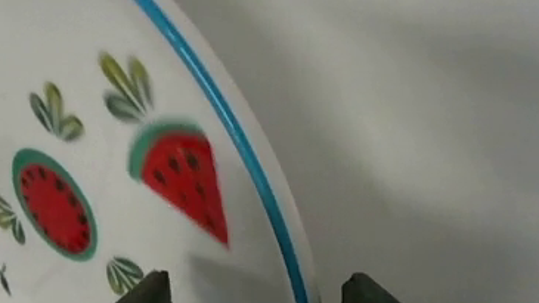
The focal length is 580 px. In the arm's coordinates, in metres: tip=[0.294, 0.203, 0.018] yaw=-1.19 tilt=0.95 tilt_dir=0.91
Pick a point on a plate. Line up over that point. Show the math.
Plate: pixel (50, 136)
Where the gripper would land: (320, 266)
Offset right in the picture ≈ -0.074 m
Offset up in the picture ≈ 0.041 m
Picture right, in the arm's axes = (cos(yaw), sin(yaw)) = (cos(-1.19), sin(-1.19)) = (0.372, -0.928)
Picture up, in the arm's axes = (-sin(yaw), cos(yaw)) = (0.928, 0.372)
Move = offset right × picture right + offset up × picture up = -0.074 × (0.372, -0.928) + 0.041 × (0.928, 0.372) = (0.011, 0.084) m
New position = tip + move = (0.294, 0.203) + (0.011, 0.084) = (0.305, 0.287) m
Distance to move = √(0.011² + 0.084²) = 0.085 m
Already lined up (within 0.02 m)? 0.085 ≥ 0.02, so no
